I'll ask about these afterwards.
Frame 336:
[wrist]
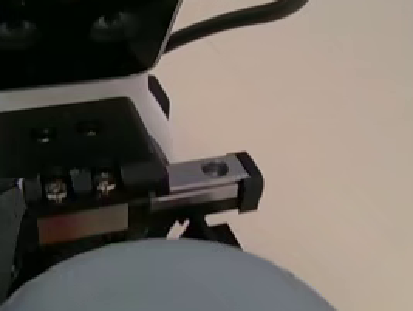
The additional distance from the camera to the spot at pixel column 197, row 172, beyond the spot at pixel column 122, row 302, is 0.080 m.
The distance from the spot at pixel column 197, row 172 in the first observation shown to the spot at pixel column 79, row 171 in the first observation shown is 0.040 m.
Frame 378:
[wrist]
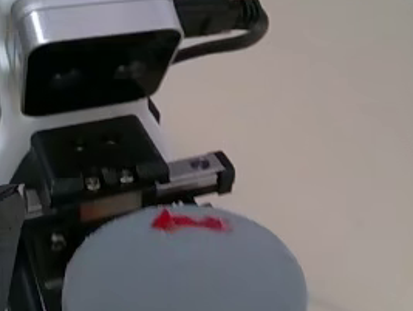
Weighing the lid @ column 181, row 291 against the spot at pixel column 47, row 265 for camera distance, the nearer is the lid @ column 181, row 291.
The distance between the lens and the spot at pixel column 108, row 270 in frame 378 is 0.121 m.
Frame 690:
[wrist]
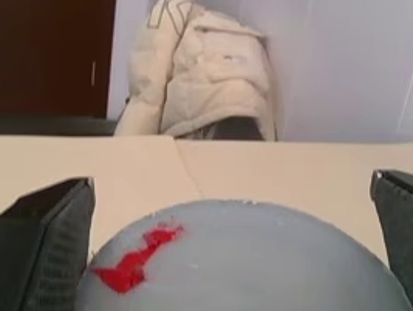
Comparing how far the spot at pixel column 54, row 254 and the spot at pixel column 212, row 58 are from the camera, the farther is the spot at pixel column 212, row 58.
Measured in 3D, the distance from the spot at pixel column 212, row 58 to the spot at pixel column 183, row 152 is 0.489 m.
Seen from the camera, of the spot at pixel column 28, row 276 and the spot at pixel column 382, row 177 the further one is the spot at pixel column 382, row 177.
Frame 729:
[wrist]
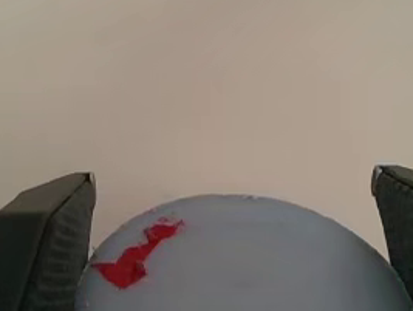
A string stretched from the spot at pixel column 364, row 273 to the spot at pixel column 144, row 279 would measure 0.030 m.
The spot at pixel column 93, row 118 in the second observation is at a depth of 0.192 m.
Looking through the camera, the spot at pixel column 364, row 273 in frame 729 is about 0.084 m away.
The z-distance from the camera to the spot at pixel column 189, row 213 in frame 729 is 0.092 m.
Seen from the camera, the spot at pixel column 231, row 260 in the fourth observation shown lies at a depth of 0.084 m.
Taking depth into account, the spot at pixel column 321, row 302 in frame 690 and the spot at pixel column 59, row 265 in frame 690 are 0.036 m apart.
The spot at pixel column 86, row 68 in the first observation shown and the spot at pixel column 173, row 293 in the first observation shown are 0.071 m apart.
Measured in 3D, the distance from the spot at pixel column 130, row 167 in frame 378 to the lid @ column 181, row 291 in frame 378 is 0.071 m.
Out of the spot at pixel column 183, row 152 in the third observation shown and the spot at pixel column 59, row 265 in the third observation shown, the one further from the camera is the spot at pixel column 183, row 152 in the third observation shown.
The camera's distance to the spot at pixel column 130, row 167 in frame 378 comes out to 0.181 m.
